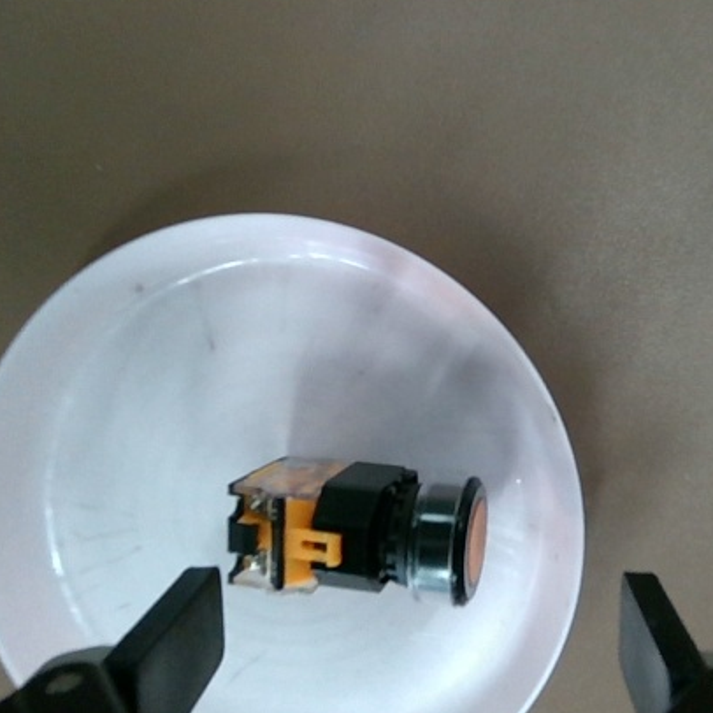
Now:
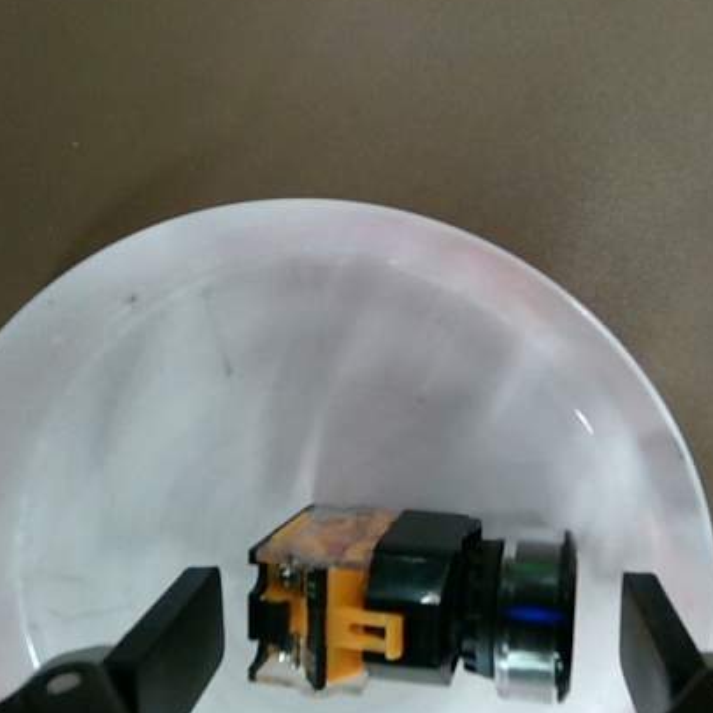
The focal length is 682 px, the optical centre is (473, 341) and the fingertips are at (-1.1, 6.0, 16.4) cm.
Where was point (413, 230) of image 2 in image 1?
[361, 243]
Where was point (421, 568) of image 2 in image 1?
[355, 501]
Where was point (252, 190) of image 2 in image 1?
[235, 205]
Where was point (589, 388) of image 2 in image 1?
[498, 372]
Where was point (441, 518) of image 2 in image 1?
[381, 468]
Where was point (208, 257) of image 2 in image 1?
[197, 257]
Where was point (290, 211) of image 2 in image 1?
[264, 223]
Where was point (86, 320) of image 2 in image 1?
[103, 304]
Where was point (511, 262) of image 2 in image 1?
[437, 271]
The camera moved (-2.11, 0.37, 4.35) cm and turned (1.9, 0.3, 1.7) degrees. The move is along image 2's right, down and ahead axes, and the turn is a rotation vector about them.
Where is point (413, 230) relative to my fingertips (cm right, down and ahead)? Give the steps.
Match in image 1: (361, 243)
Lens distortion: small
Without the rotation = (361, 243) rotated by (-1.9, -0.3, -1.7) degrees = (355, 269)
Shift in x = 355 - 413 = -58 px
Pixels from centre = 355 - 473 = -118 px
Depth = (focal length × move right - pixels from centre × move ahead) / shift = (682 × (-2.11) - (-118) × 4.35) / (-58) = (-1439.02 - (-513.3)) / (-58) = -925.72 / (-58) = 16.0 cm
Right of the camera = (x - centre x) × depth / focal length = (413 - 473) × 16.0 / 682 = -1.4 cm
Down from the camera = (y - centre y) × depth / focal length = (230 - 341) × 16.0 / 682 = -2.6 cm
From the fingertips = (right, down, depth) - fingertips = (-1.4, -2.6, 16.0) - (-1.1, 6.0, 16.4) = (-0.3, -8.6, -0.4) cm
Between the fingers? no
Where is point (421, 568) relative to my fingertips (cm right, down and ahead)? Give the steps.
Match in image 1: (355, 501)
Lens distortion: small
Without the rotation = (355, 501) rotated by (-1.9, -0.3, -1.7) degrees = (355, 529)
Shift in x = 355 - 421 = -66 px
Pixels from centre = 355 - 473 = -118 px
Depth = (focal length × move right - pixels from centre × move ahead) / shift = (682 × (-2.11) - (-118) × 4.35) / (-66) = (-1439.02 - (-513.3)) / (-66) = -925.72 / (-66) = 14.0 cm
Right of the camera = (x - centre x) × depth / focal length = (421 - 473) × 14.0 / 682 = -1.1 cm
Down from the camera = (y - centre y) × depth / focal length = (568 - 341) × 14.0 / 682 = 4.7 cm
From the fingertips = (right, down, depth) - fingertips = (-1.1, 4.7, 14.0) - (-1.1, 6.0, 16.4) = (0.0, -1.3, -2.4) cm
Between the fingers? maybe
